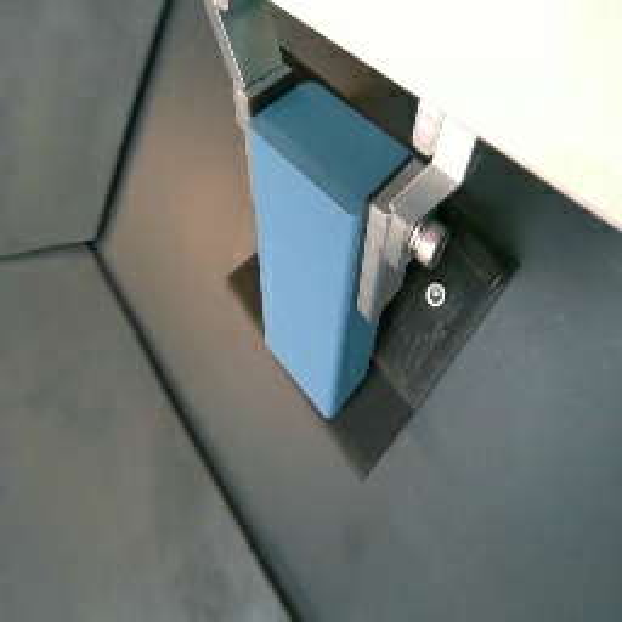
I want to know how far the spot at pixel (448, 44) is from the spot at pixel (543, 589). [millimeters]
204 mm
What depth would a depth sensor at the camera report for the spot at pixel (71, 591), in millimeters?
269 mm
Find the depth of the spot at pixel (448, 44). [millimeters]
70 mm
